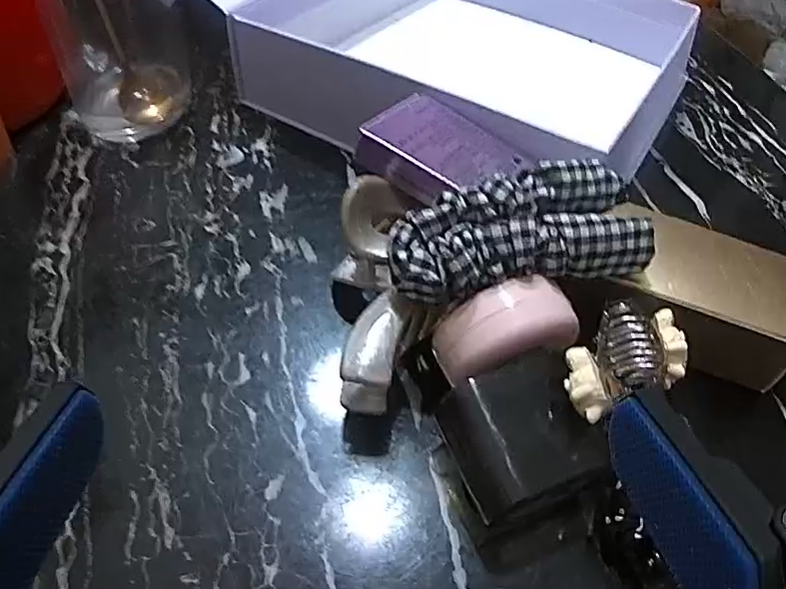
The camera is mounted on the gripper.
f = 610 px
Query: Give me the depth of the scrunchie. A rough figure will do.
Result: Around 19 centimeters.
Query: Give me the depth of the lilac box seen at (x=355, y=6). A rough figure will do.
Result: Around 42 centimeters.
Query: Can you estimate how wide the scrunchie actually is? A rough figure will do.
Result: Around 3 centimeters.
